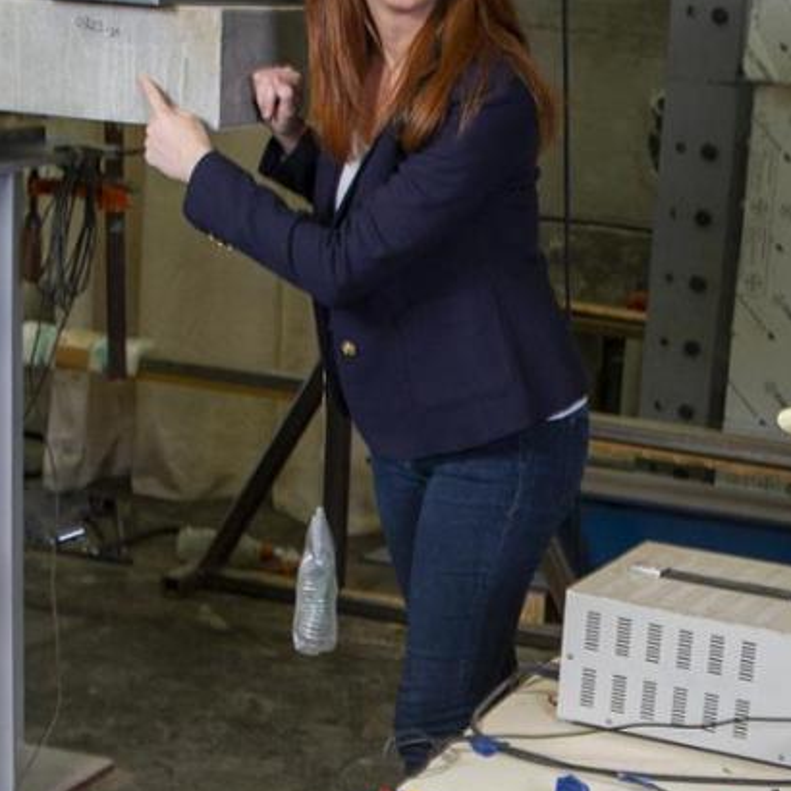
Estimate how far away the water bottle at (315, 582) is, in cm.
235.7
